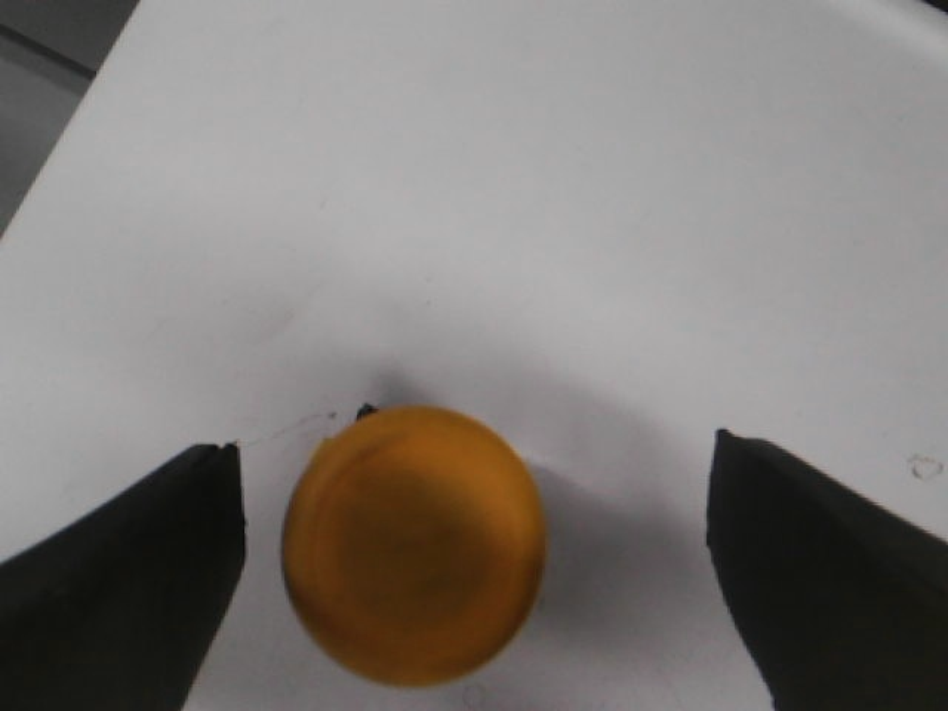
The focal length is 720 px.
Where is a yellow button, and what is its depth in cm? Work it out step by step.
Position in the image: (416, 533)
Edge pixels: (283, 545), (544, 545)
Apparent size = 544 − 283 = 261 px
Physical size ≈ 3.8 cm
Distance from the camera = focal length × physical size / apparent size = 720 × 3.8 / 261 = 10.5 cm
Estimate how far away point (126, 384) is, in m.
0.177
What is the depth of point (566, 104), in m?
0.196
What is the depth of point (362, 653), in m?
0.103
